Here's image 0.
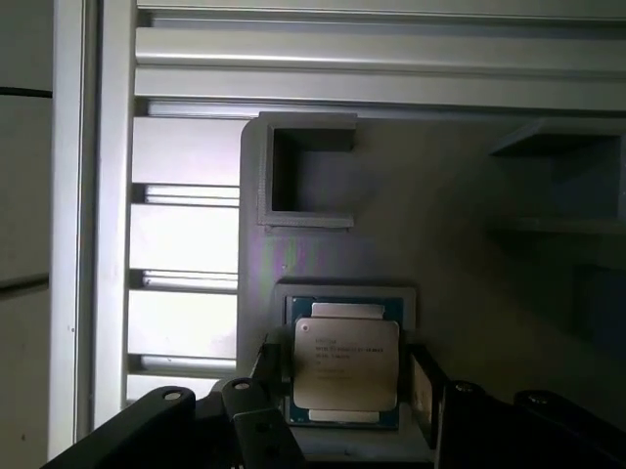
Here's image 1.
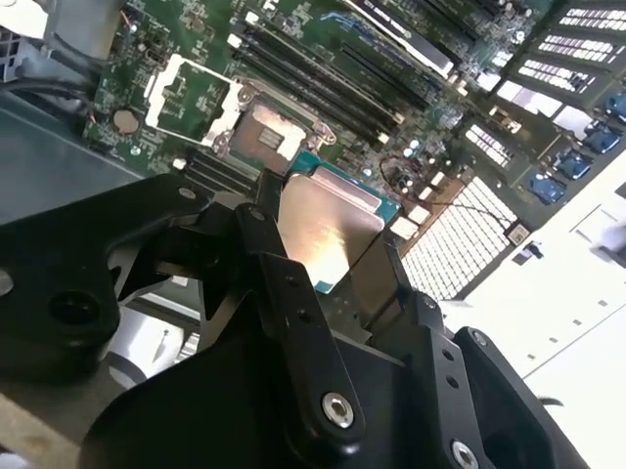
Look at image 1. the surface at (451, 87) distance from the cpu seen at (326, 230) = 7.2 inches
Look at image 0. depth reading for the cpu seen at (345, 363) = 6.1 inches
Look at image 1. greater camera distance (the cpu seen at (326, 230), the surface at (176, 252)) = the cpu seen at (326, 230)
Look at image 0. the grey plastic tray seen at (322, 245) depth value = 6.6 inches
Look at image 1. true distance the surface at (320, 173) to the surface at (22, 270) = 3.6 inches
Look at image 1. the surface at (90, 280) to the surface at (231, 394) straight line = 1.2 inches
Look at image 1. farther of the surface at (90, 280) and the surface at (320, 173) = the surface at (320, 173)
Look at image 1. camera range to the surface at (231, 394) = 2.6 inches
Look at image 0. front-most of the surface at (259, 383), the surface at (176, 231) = the surface at (259, 383)
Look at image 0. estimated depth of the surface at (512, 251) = 6.5 inches
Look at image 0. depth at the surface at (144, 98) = 6.9 inches
